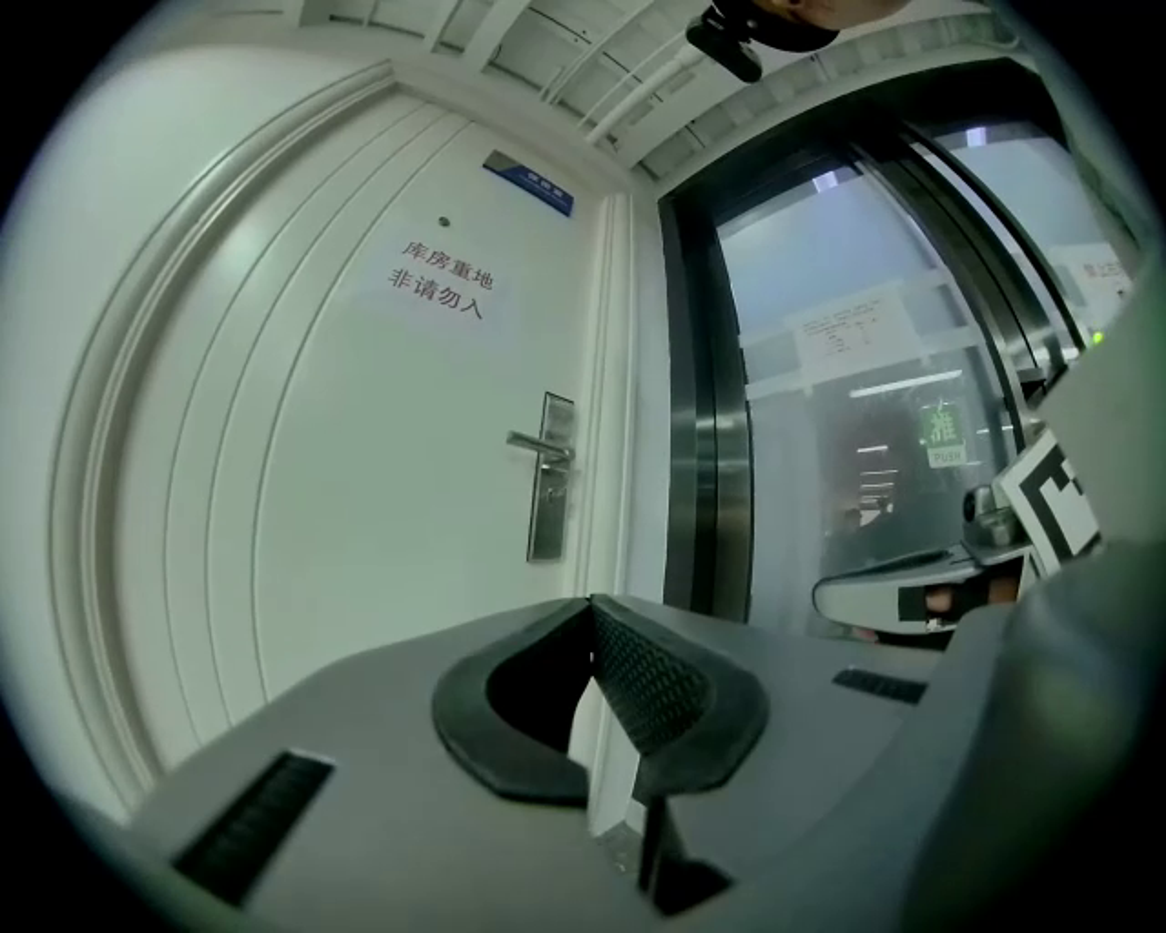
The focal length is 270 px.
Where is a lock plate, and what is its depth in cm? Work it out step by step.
Position in the image: (549, 503)
Edges: (542, 561), (559, 396)
Apparent size = sqrt((559 - 542)^2 + (561 - 396)^2) = 166 px
True size ≈ 33.4 cm
Depth = focal length * true size / apparent size = 270 * 33.4 / 166 = 54.3 cm
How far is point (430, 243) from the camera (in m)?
0.41
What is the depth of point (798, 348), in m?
0.62
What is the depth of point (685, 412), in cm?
74.1
